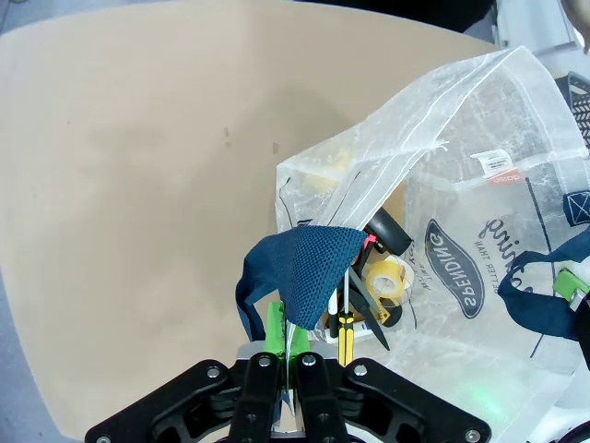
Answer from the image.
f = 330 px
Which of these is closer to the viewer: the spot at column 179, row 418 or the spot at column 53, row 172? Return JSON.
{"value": "spot at column 179, row 418"}
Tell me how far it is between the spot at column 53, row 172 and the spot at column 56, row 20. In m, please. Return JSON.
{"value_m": 0.211}
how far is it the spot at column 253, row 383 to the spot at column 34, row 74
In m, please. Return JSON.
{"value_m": 0.448}
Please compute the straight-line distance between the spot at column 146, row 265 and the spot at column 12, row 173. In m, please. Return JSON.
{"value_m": 0.217}
